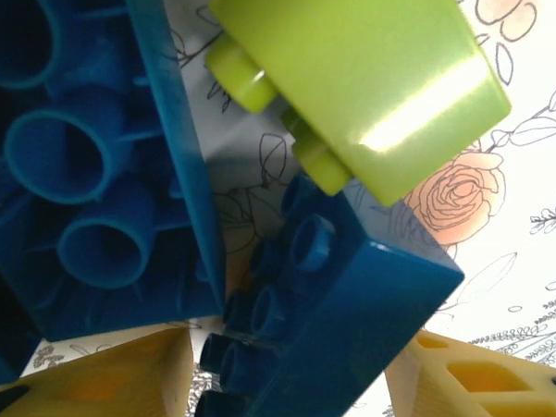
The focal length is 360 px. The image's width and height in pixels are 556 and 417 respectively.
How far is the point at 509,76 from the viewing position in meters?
0.07

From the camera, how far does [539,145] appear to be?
80mm

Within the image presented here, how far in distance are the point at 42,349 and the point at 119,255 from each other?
0.188 ft

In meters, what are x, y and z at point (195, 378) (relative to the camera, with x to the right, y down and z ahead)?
(-0.025, 0.051, 0.107)

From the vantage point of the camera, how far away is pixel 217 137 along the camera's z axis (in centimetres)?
7.2

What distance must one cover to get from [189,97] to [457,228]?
0.230ft

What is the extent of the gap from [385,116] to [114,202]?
4.1 cm

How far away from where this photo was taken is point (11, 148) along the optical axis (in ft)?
0.15

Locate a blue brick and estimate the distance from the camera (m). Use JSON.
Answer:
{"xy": [352, 303], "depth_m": 0.054}

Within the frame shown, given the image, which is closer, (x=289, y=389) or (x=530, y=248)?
(x=289, y=389)

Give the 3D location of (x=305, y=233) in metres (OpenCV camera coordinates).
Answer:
(0.004, 0.004, 0.056)

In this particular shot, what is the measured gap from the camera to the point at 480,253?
0.09m

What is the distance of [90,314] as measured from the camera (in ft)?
0.21

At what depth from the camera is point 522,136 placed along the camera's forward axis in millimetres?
79

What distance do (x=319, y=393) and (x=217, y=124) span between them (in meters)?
0.05

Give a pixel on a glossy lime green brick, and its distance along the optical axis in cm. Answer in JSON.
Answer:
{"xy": [371, 81], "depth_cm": 3.9}

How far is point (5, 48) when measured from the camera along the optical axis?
4.4cm

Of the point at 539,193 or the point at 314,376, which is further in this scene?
the point at 539,193
